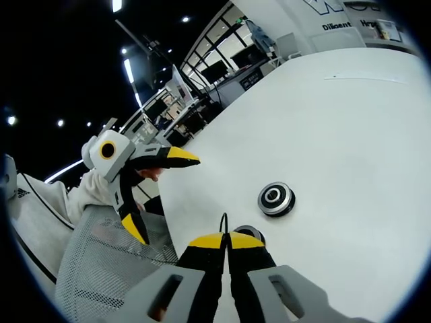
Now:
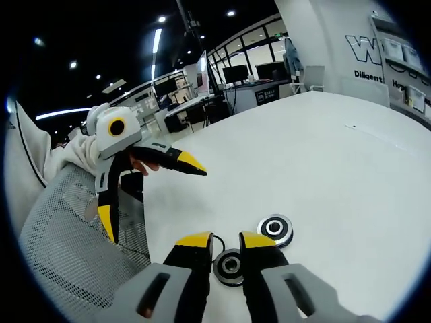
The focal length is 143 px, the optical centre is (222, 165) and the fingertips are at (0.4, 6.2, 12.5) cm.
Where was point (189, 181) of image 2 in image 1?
[197, 180]
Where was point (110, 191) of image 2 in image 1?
[127, 203]
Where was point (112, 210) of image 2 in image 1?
[133, 217]
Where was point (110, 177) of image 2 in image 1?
[123, 193]
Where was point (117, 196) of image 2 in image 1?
[137, 208]
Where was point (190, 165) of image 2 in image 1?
[181, 158]
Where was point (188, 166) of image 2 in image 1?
[179, 160]
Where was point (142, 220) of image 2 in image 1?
[168, 232]
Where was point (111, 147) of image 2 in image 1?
[112, 169]
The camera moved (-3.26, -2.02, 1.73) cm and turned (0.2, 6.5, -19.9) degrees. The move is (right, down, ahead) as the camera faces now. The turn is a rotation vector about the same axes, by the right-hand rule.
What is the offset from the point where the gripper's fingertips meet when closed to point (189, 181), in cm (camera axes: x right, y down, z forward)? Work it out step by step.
Match in image 1: (197, 180)
Lens distortion: small
Without the rotation = (197, 180) rotated by (-0.2, -6.5, 19.9) degrees = (176, 168)
Shift in x = 176 - 189 = -13 px
Pixels from centre = 176 - 222 = -46 px
Depth = (focal length * move right - pixels from centre * move ahead) / shift = (143 * (-3.26) - (-46) * 1.73) / (-13) = (-466.18 - (-79.58)) / (-13) = -386.6 / (-13) = 29.7 cm
Right of the camera = (x - centre x) * depth / focal length = (189 - 222) * 29.7 / 143 = -6.9 cm
Down from the camera = (y - centre y) * depth / focal length = (181 - 165) * 29.7 / 143 = 3.3 cm
From the fingertips = (right, down, depth) - fingertips = (-6.9, 3.3, 29.7) - (0.4, 6.2, 12.5) = (-7.3, -2.9, 17.2) cm
Between the fingers? no
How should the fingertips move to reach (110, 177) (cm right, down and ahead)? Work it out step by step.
Match in image 1: (123, 193)
Lens distortion: too large to triangulate
Depth by eye ~ 15.7 cm
Right of the camera ~ -15.8 cm
Down from the camera ~ 1.8 cm
From the fingertips = (right, down, depth) - fingertips = (-15.8, 1.8, 15.7) - (0.4, 6.2, 12.5) = (-16.2, -4.4, 3.2) cm
Between the fingers? no
